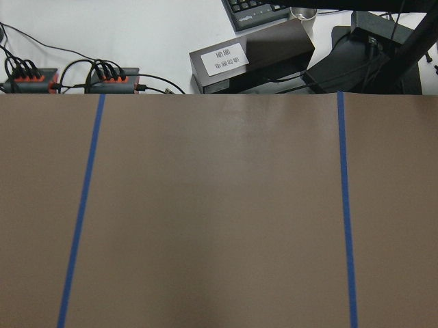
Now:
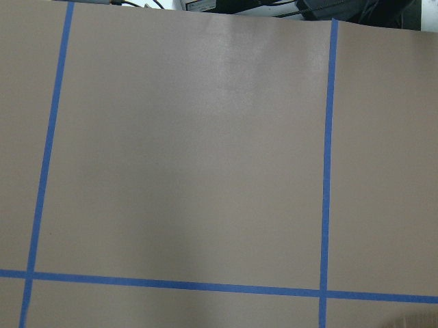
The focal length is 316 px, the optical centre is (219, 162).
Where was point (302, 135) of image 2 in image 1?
[321, 200]
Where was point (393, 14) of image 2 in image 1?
[394, 81]
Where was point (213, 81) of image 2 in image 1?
[231, 154]
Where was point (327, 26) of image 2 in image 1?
[333, 98]
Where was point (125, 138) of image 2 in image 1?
[152, 212]
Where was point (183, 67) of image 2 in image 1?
[204, 143]
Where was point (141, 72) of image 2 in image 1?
[165, 150]
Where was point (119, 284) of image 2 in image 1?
out of view
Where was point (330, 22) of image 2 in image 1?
[336, 94]
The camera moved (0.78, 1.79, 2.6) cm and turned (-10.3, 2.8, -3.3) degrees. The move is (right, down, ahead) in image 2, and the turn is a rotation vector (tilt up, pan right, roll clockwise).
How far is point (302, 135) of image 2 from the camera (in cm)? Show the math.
In image 1: (321, 200)
Lens distortion: small
Without the rotation = (321, 200) rotated by (10.3, -2.8, 3.3) degrees = (303, 148)
Parallax in y = 148 - 135 = 13 px
Pixels from centre = 148 - 162 = -14 px
Depth = (focal length * move down - pixels from centre * move ahead) / parallax = (316 * 1.79 - (-14) * 2.6) / 13 = (565.64 - (-36.4)) / 13 = 602.04 / 13 = 46.3 cm
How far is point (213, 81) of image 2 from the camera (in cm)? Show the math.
In image 1: (231, 154)
Lens distortion: small
Without the rotation = (231, 154) rotated by (10.3, -2.8, 3.3) degrees = (218, 97)
Parallax in y = 97 - 81 = 16 px
Pixels from centre = 97 - 162 = -65 px
Depth = (focal length * move down - pixels from centre * move ahead) / parallax = (316 * 1.79 - (-65) * 2.6) / 16 = (565.64 - (-169)) / 16 = 734.64 / 16 = 45.9 cm
